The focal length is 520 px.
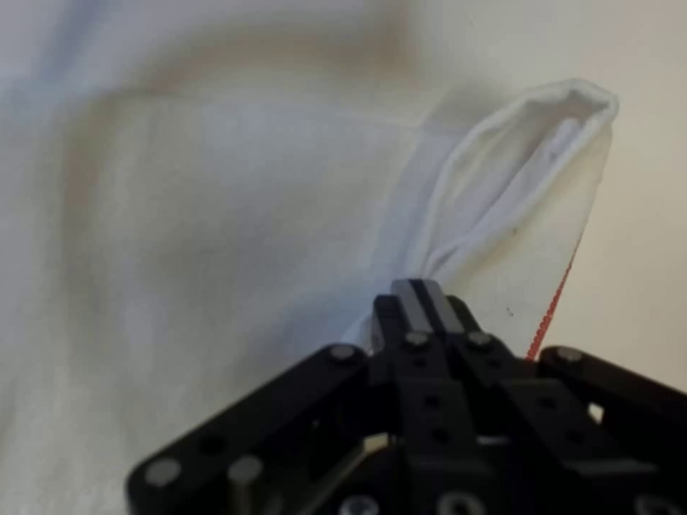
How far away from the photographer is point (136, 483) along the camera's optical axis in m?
0.08

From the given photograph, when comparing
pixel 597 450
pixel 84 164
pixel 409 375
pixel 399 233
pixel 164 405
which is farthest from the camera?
pixel 399 233

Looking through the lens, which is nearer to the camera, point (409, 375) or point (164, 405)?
point (409, 375)

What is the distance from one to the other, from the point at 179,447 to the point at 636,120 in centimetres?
24.6

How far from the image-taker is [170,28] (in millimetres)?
138

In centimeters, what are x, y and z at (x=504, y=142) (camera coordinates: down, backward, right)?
(-4.1, -19.1, 5.8)

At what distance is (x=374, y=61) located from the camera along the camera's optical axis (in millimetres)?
173

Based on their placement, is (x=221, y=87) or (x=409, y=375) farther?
(x=221, y=87)

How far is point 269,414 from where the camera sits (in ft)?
0.33

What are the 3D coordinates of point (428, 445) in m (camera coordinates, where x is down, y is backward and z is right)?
(0.031, -0.087, 0.014)

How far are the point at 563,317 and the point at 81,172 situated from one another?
226 millimetres

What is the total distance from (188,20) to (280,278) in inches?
3.25

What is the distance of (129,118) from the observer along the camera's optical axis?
0.14 m

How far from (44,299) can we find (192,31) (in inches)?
3.32

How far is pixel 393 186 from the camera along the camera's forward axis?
0.616 ft

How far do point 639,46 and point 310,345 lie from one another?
0.19m

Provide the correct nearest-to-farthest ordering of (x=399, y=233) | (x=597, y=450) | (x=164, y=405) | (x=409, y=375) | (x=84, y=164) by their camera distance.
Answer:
(x=597, y=450), (x=409, y=375), (x=84, y=164), (x=164, y=405), (x=399, y=233)

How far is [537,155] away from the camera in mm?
193

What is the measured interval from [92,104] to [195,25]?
35mm

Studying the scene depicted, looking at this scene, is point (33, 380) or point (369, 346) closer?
point (33, 380)

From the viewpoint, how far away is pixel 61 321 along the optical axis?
0.477 feet

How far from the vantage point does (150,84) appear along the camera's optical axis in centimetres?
14.4

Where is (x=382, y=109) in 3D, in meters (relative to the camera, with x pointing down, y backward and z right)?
(-0.051, -0.181, 0.013)
